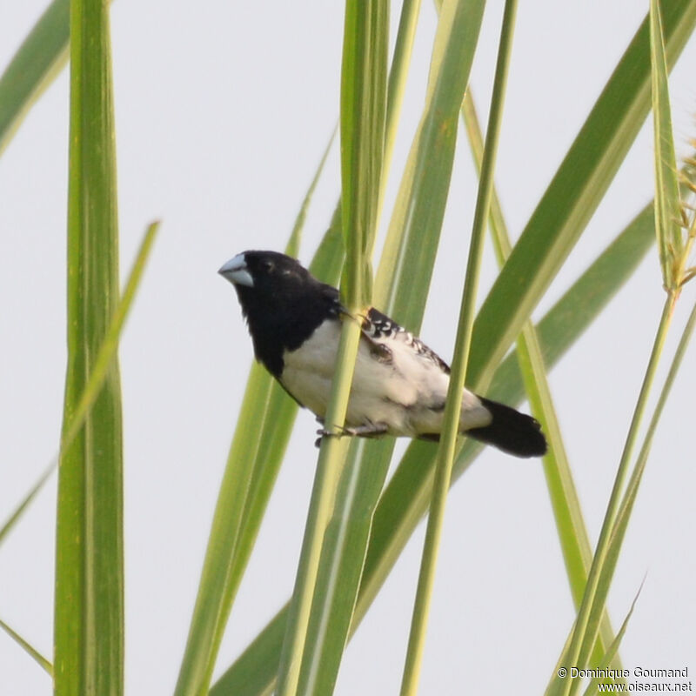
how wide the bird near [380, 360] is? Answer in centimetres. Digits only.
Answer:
3.6
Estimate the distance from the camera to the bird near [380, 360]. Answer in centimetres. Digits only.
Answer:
42.4
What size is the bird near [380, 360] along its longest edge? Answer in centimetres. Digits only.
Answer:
9.4
